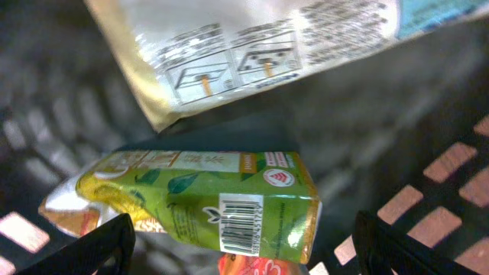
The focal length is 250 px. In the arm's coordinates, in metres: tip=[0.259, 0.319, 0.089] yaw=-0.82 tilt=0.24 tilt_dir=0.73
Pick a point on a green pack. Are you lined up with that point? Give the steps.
Green pack: at (231, 201)
Spot straight below the gripper: (243, 208)
Gap right in the image: about -0.004 m
Gap up in the image: about 0.004 m
Image right, in the arm's axes = (cos(yaw), sin(yaw)) = (cos(-0.82), sin(-0.82)) = (0.682, -0.731)
Image up, in the arm's axes = (-sin(yaw), cos(yaw)) = (0.731, 0.682)
Move = gap right * image right + gap up * image up = -0.004 * (0.682, -0.731) + 0.004 * (0.731, 0.682) = (0.000, 0.006) m
Target = tip + move = (0.259, 0.319) + (0.000, 0.006) = (0.259, 0.325) m
Length of the move = sqrt(0.000^2 + 0.006^2) = 0.006 m
Lined up (within 0.02 m)? 0.006 < 0.02, so yes
